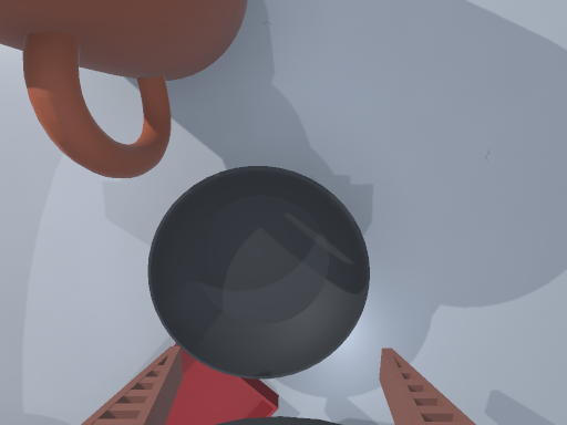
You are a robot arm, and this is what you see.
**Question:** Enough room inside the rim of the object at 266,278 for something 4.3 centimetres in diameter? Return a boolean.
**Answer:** true

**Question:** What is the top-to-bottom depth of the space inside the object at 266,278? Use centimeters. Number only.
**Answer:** 2.2

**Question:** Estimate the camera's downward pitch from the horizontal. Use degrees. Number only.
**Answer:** 81

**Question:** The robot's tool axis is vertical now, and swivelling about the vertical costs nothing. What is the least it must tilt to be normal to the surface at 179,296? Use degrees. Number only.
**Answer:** 55

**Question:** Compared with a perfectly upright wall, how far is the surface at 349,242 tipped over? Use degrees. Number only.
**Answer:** 30

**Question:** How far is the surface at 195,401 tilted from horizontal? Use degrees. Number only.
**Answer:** 0

